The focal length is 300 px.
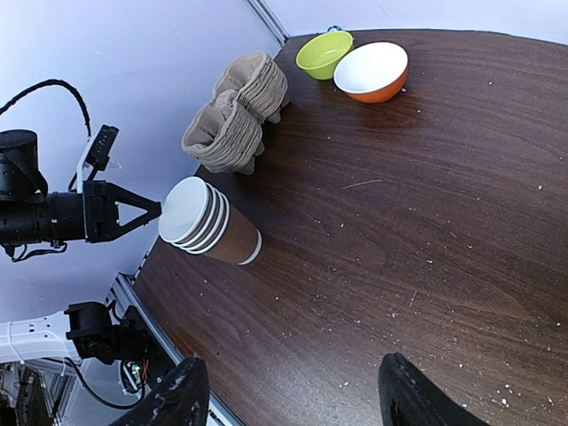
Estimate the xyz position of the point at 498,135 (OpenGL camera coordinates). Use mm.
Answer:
(266, 95, -310)

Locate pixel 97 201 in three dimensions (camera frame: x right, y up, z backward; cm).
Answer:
(-21.2, 1.0, -28.9)

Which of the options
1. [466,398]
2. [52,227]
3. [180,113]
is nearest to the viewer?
[466,398]

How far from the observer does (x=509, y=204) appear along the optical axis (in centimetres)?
27.2

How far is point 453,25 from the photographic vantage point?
42.4 centimetres

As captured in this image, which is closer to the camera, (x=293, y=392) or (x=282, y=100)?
(x=293, y=392)

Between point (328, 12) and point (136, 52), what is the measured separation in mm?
424

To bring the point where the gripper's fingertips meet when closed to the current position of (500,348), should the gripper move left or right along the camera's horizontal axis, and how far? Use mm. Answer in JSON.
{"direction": "right", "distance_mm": 203}

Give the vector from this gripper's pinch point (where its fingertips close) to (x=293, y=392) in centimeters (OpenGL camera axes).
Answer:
(0.4, -15.9, -21.7)

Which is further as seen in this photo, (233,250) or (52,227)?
(233,250)

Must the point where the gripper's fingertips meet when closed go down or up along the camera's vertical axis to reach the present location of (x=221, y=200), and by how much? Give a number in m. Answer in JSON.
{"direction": "up", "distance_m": 0.067}

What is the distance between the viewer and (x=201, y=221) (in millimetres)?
329

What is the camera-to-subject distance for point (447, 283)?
27.9 centimetres

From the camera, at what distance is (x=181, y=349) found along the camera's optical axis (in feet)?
1.392

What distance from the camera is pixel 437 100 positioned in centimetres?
37.9

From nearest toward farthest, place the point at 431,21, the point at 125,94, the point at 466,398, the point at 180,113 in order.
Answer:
the point at 466,398 → the point at 431,21 → the point at 125,94 → the point at 180,113

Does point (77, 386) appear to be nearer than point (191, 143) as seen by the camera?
No

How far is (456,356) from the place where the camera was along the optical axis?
9.50 inches

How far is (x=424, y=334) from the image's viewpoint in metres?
0.269

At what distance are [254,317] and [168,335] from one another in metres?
0.184

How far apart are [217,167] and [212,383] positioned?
1.070ft

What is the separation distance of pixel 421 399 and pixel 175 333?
1.538ft

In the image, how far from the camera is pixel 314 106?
507 millimetres

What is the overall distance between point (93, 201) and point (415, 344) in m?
0.376

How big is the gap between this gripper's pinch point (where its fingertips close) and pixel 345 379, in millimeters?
243

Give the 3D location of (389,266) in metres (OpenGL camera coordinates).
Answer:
(0.114, -0.063, -0.323)

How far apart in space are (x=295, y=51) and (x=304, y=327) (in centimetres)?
58.7
